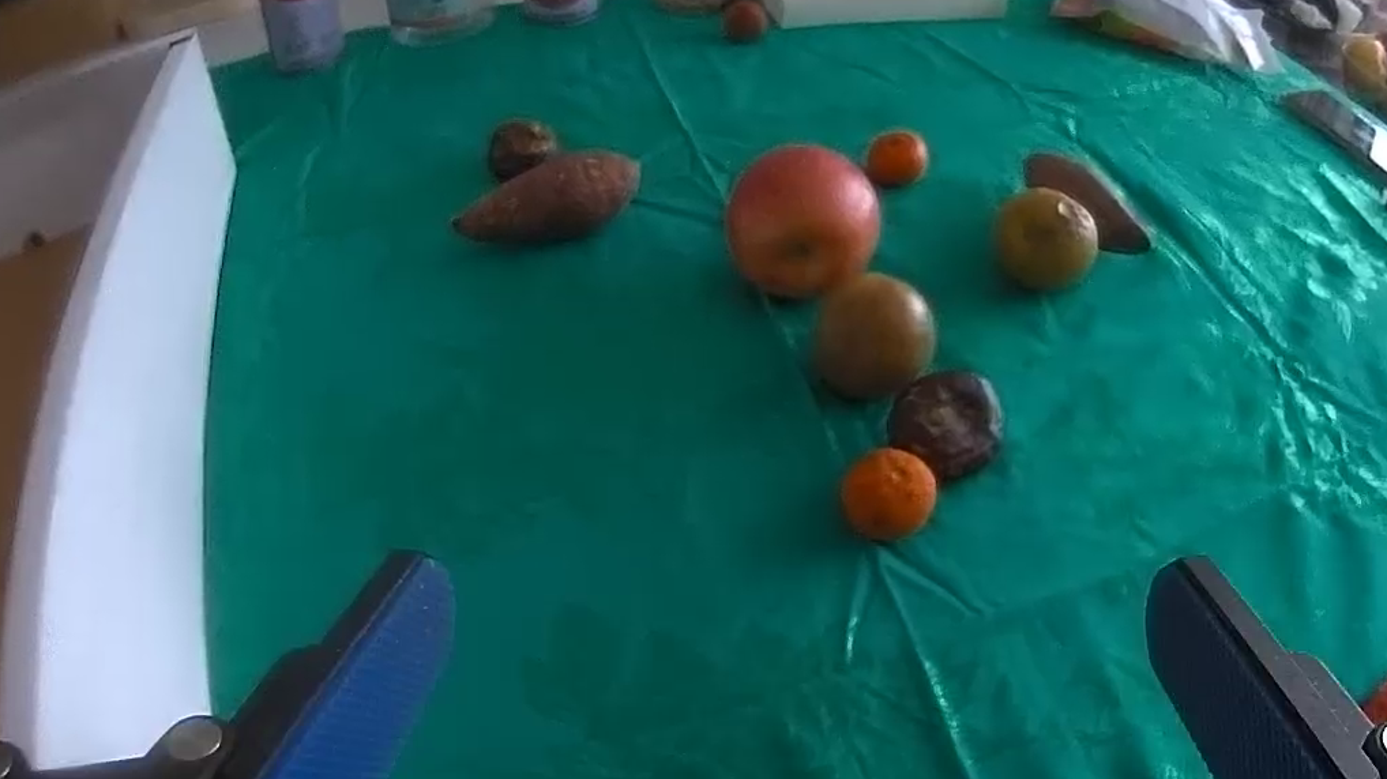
- A person stands opposite the camera, facing it. Is 'reach right from the brown sweet potato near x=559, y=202' the right advice for getting the red apple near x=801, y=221?
- No.
- Which sits closer to the frame's left border: the red apple or the brown sweet potato?
- The brown sweet potato.
